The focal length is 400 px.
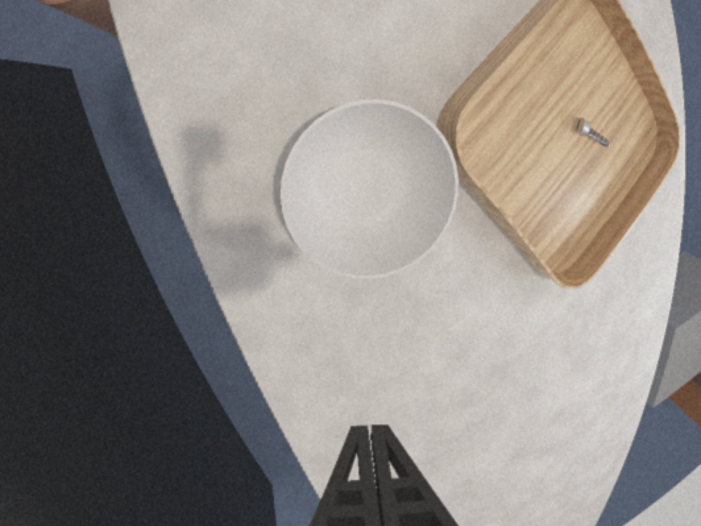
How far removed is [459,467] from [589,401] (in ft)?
0.842

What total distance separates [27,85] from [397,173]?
789 millimetres

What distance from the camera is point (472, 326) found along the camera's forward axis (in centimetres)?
45.0

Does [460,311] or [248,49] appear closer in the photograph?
[248,49]

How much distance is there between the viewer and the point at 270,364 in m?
0.409

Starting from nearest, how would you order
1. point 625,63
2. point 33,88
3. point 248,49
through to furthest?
point 248,49 < point 625,63 < point 33,88

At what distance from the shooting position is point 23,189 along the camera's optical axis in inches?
21.00

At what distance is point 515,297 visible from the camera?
449mm

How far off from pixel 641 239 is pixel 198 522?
3.397 feet

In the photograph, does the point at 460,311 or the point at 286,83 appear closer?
the point at 286,83

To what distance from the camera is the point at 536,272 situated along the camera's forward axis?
0.443 metres

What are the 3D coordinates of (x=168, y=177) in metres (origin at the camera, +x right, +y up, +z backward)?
(-0.157, 0.075, -0.318)

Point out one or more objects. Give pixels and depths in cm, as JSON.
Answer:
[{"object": "bolt", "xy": [592, 133], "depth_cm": 37.4}, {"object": "tray", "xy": [540, 141], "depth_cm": 37.9}, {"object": "bowl", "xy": [369, 189], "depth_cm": 35.9}]

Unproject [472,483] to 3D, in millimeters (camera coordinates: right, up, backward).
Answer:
(209, -365, -584)

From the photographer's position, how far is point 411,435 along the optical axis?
49.9cm

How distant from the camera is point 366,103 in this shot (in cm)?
29.2

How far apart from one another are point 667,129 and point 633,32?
0.481 feet

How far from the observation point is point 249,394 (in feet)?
4.227
